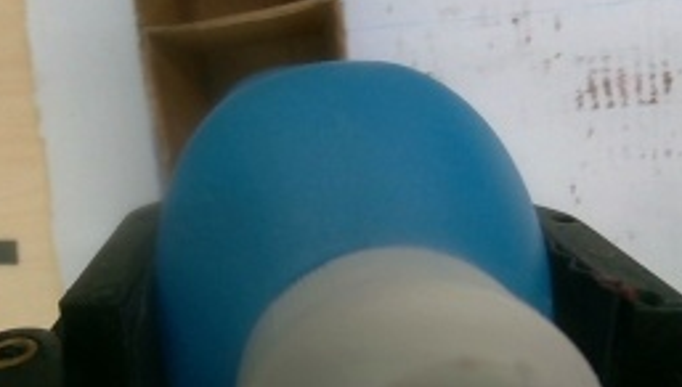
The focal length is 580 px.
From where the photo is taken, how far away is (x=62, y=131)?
1.477ft

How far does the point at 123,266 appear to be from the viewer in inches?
3.12

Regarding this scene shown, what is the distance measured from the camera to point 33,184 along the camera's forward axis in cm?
46.2

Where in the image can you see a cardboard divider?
[245, 14]

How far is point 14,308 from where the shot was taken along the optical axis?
1.575ft

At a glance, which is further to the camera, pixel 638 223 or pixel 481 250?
pixel 638 223

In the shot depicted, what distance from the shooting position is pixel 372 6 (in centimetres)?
43.9

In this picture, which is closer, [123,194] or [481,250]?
[481,250]

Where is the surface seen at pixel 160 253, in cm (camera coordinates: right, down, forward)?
(-2.7, 0.9, 8.3)

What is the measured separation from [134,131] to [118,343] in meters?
0.413

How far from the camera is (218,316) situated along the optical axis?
7.4 cm

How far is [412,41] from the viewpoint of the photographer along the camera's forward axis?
44.5cm

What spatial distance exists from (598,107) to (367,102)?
1.405 ft

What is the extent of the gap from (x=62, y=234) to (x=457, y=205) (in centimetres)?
46.1

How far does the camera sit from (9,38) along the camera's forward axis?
44.1 cm

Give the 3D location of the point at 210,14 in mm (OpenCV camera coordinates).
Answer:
(-99, -136, 433)

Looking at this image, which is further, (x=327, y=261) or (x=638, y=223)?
(x=638, y=223)

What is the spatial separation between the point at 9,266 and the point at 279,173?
48.9cm
